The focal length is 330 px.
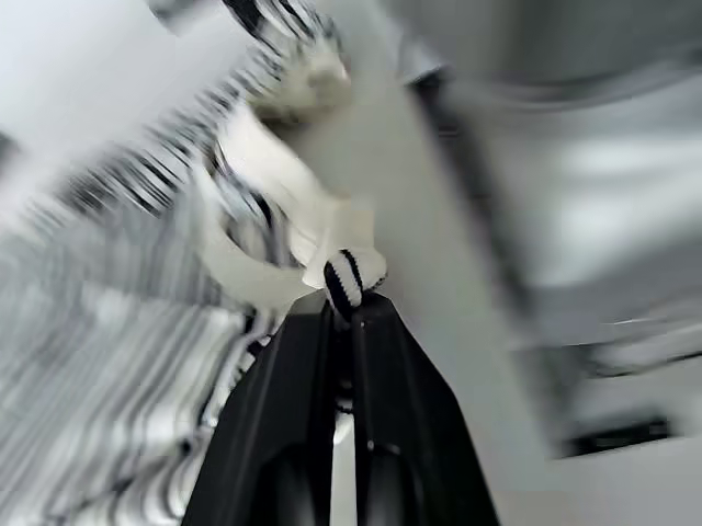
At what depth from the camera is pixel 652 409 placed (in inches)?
4.06

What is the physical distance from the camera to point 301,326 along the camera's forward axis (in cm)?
7.0

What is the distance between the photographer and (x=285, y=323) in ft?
0.234

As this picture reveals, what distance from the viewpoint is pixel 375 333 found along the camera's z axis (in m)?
0.068

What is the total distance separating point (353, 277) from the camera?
0.080 m

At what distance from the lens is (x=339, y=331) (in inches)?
3.04

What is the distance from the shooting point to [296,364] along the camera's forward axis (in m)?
0.062
